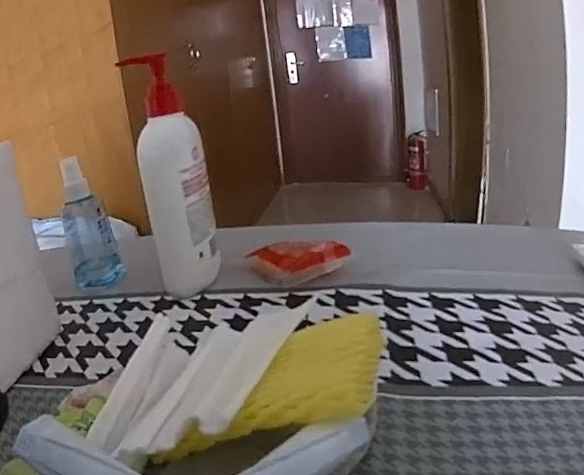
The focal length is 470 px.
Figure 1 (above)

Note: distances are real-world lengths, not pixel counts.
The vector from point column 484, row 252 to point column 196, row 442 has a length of 34 centimetres.
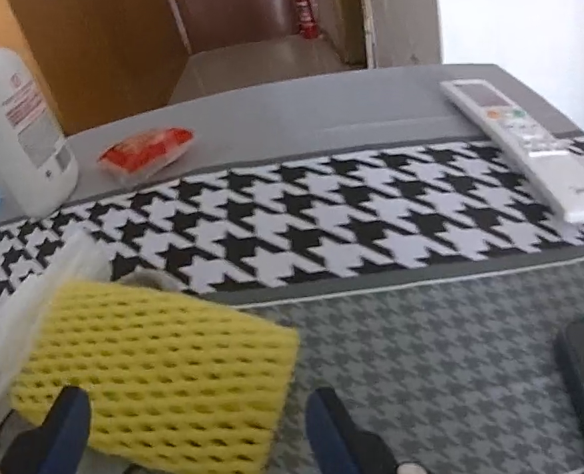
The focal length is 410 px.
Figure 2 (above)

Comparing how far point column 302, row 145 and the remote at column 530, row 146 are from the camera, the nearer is the remote at column 530, row 146.
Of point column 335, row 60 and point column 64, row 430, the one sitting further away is point column 335, row 60.
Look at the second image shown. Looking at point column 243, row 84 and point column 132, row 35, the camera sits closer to point column 132, row 35.
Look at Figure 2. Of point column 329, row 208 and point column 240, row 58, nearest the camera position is point column 329, row 208.
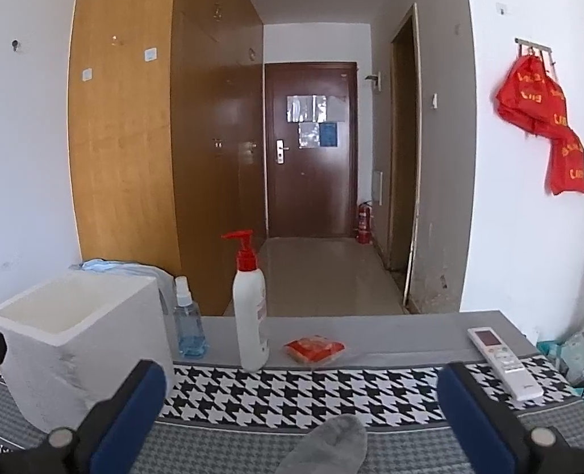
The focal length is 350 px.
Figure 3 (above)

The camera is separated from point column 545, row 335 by 139 centimetres.
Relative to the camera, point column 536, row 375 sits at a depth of 40 centimetres.
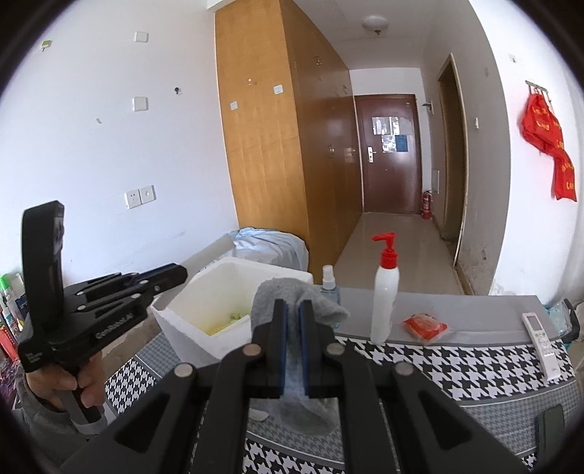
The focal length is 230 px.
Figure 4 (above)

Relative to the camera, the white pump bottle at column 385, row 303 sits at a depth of 32 centimetres.
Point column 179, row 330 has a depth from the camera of 22 centimetres.
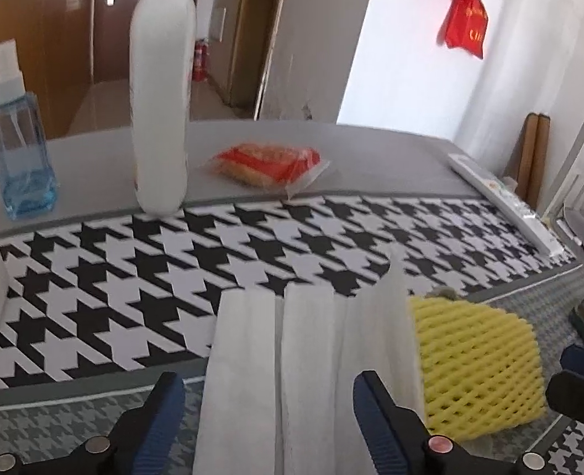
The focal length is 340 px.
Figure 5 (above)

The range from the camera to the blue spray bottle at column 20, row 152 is 17 centimetres.
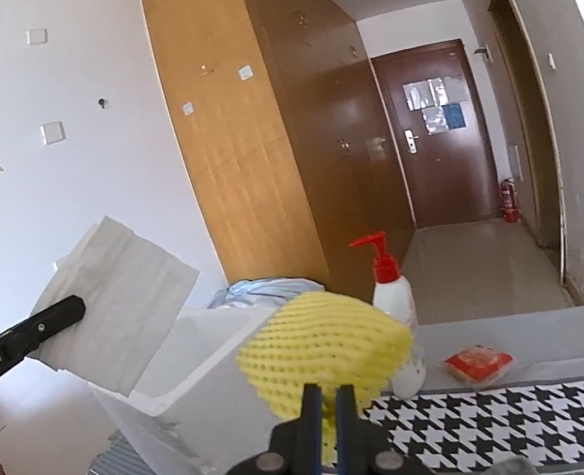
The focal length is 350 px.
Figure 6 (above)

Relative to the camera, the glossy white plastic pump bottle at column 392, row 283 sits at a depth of 35 centimetres.
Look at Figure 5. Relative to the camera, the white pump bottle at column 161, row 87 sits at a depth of 17 centimetres.
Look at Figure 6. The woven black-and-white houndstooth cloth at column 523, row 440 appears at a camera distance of 23 centimetres.
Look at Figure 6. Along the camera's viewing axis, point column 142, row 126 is 148 centimetres out.
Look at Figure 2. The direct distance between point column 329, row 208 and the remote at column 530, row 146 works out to 15 centimetres.
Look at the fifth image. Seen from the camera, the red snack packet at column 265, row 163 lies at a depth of 26 centimetres.
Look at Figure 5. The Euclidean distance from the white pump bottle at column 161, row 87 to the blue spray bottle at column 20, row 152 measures 11 centimetres.
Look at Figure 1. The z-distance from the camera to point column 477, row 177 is 263 centimetres.
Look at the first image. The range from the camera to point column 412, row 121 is 366 centimetres.
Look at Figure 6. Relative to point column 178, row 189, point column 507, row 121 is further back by 100 centimetres.
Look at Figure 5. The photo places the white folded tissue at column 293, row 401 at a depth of 13 centimetres.
